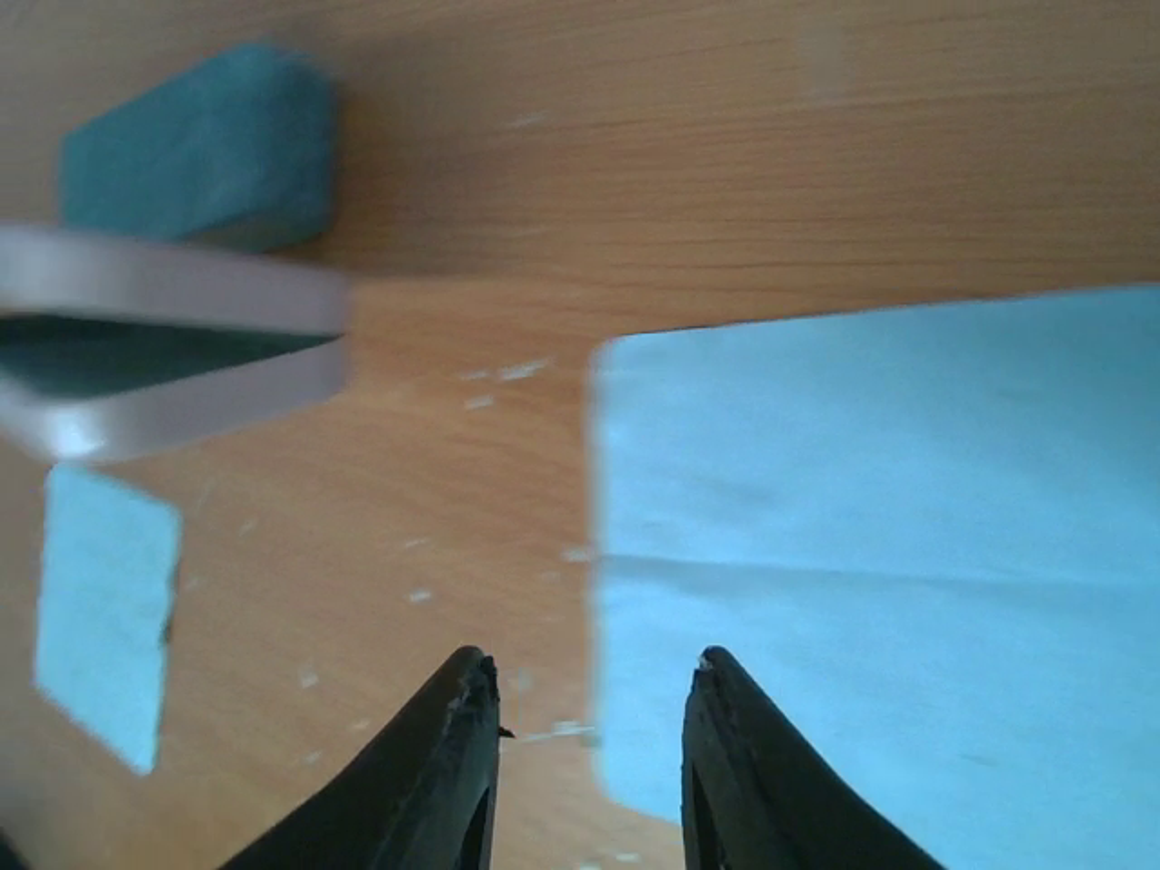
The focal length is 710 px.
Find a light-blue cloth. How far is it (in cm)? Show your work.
Position in the image: (111, 535)
Opposite edges: (98, 737), (115, 480)
Size in the image = √((115 - 98)² + (737 - 480)²) = 258 px
Physical size ≈ 13.7 cm
Depth = focal length × physical size / size in the image = 710 × 13.7 / 258 = 37.7 cm
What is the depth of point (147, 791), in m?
0.34
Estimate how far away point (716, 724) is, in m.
0.07
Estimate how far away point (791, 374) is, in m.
0.18
